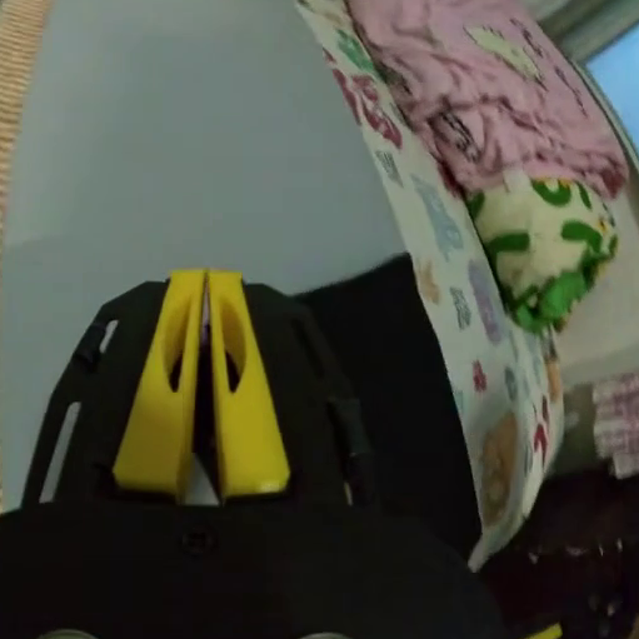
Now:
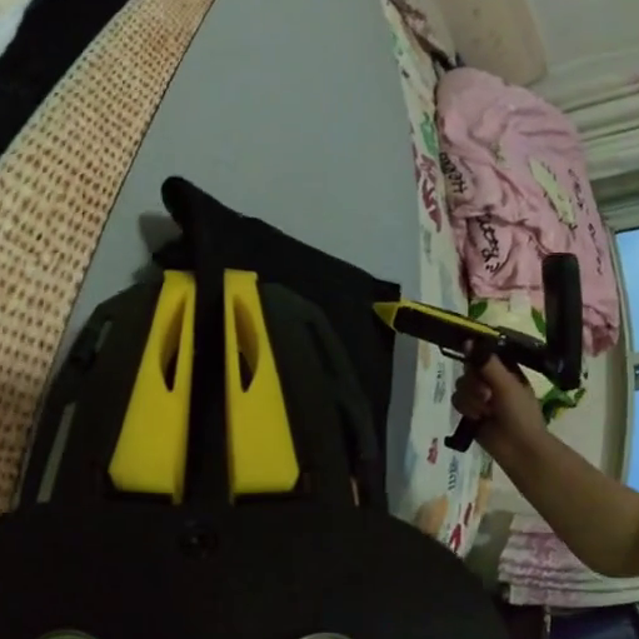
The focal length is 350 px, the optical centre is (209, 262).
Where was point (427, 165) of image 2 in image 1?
[360, 84]
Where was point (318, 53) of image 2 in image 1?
[183, 34]
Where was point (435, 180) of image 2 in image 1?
[377, 95]
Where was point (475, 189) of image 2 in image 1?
[423, 84]
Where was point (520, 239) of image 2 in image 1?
[490, 115]
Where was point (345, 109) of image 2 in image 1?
[235, 78]
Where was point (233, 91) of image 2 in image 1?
[85, 139]
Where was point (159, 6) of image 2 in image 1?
out of view
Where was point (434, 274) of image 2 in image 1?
[411, 195]
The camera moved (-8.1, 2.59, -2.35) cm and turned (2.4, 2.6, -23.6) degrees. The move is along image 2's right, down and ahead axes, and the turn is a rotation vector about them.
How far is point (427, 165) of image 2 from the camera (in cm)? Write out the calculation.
Match in image 1: (360, 84)
Lens distortion: too large to triangulate
Depth ≈ 61.2 cm
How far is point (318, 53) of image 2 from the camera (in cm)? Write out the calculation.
Match in image 1: (183, 34)
Lens distortion: too large to triangulate
Depth ≈ 39.2 cm
